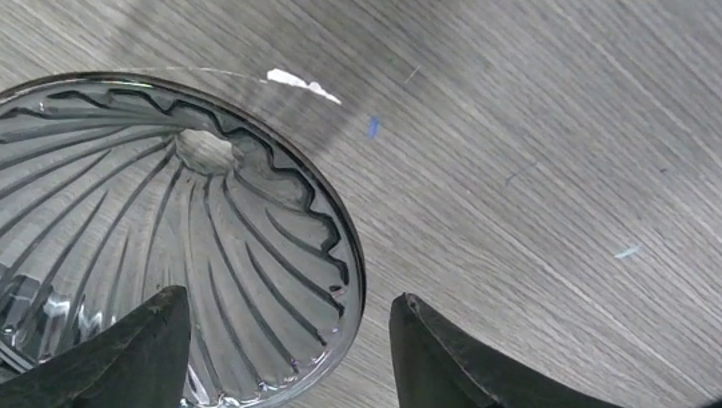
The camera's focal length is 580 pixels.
- Estimate the real-world distance between point <503, 384> and point <542, 326>.
- 18.5 cm
- From the camera's point of view, is point <615, 200> or point <503, 384> farther away?
- Point <615, 200>
- Estimate depth: point <135, 347>.
- 9.8 cm
